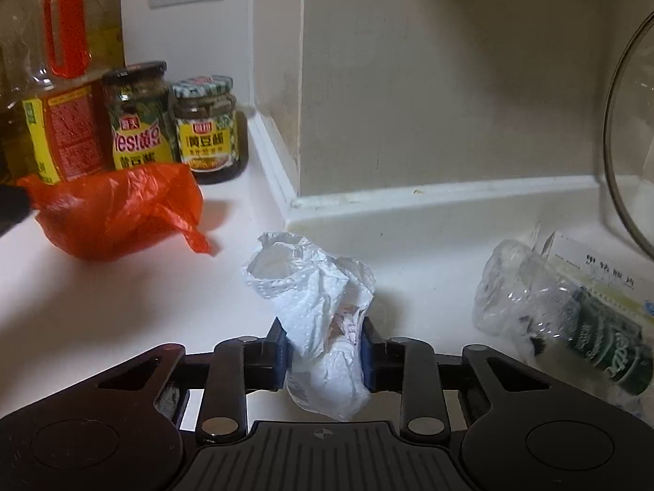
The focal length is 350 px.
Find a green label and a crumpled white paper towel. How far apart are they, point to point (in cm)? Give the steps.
Green label: at (583, 324), depth ≈ 13.3 cm
Crumpled white paper towel: at (319, 310), depth ≈ 11.8 cm
Offset across the image ≈ 13.0 cm
Depth offset = 13.3 - 11.8 = 1.5 cm
Straight-line distance = sqrt(offset across the image^2 + depth offset^2) = sqrt(13.0^2 + 1.5^2) = 13.1 cm
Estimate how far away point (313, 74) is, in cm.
16.2
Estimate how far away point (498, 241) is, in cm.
25.6
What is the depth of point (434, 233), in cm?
22.9
